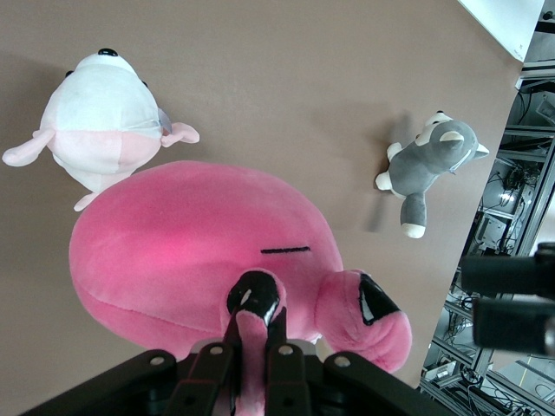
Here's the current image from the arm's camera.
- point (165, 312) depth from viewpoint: 0.166m
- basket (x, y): not in view
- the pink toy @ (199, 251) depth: 0.170m
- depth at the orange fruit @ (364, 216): no orange fruit visible
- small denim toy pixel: small denim toy not found
